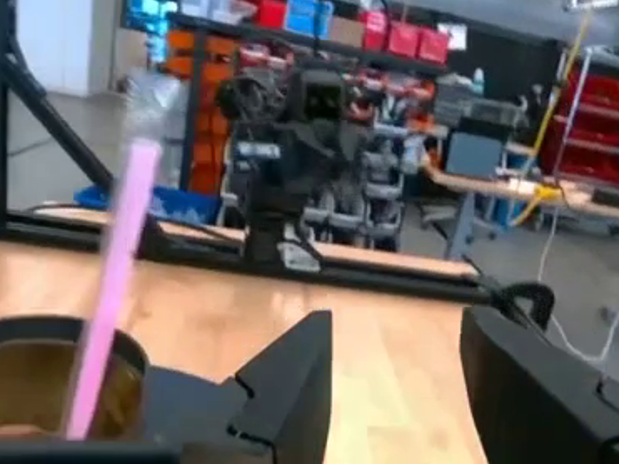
The depth of pixel (187, 196) is 2.64 m.
Pixel (519, 451) lies at roughly 0.08 m from the camera.
The vector from pixel (588, 327) to pixel (187, 196) has a length of 2.28 m.
The nearer to the camera, of pixel (391, 90) and pixel (588, 327), is pixel (391, 90).
Along the camera's viewing axis, pixel (568, 147) is 3.74 m out.
Between pixel (69, 80) and pixel (181, 152), the one that lies farther from the camera is pixel (69, 80).
A string stretched from pixel (391, 90) to pixel (181, 152) would measure 1.18 m.
